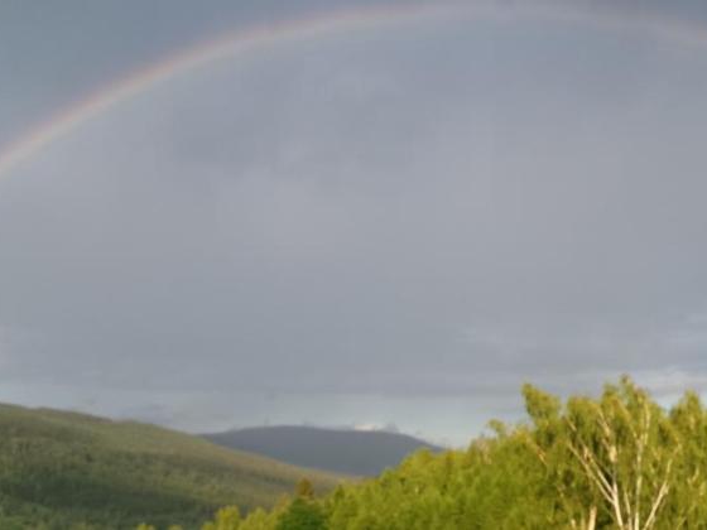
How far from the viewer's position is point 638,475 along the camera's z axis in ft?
200

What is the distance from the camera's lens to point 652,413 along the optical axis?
2435 inches

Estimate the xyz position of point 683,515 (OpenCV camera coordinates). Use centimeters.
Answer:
(1906, 1454, 5940)

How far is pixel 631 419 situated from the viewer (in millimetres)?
61581

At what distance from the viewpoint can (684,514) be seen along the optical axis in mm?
59605

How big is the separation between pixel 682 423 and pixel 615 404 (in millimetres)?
4786

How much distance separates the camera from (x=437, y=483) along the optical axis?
259 ft

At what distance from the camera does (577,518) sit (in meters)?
62.9

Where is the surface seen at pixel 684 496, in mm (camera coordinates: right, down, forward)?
(19411, 13638, 60272)

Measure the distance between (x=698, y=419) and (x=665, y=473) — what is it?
18.3ft

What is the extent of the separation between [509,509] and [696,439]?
12.4 metres

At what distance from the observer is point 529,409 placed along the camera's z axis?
64.6m

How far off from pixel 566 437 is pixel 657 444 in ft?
17.8

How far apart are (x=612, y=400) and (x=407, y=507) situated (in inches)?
730

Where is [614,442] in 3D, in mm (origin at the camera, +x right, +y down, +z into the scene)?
(15562, 10637, 61856)

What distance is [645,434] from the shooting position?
60449 millimetres

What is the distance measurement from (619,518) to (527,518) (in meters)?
5.90

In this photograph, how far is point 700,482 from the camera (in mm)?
61016
